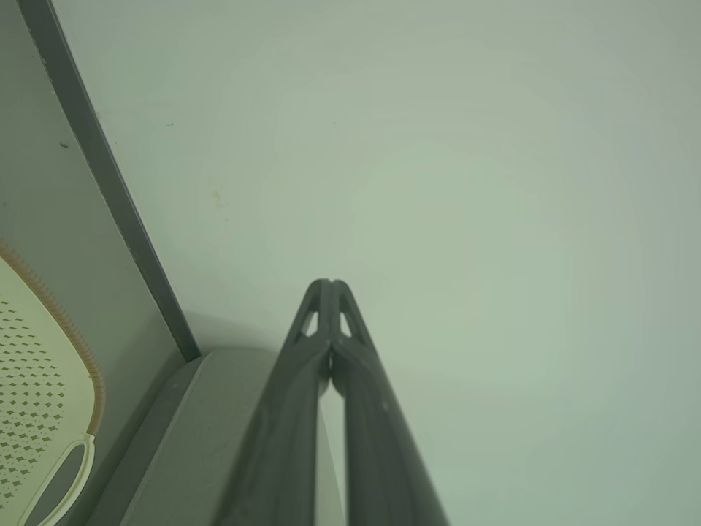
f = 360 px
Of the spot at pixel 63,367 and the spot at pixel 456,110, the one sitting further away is the spot at pixel 456,110.
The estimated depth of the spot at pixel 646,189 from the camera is 543 millimeters.
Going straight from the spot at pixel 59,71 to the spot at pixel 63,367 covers 434 millimeters.
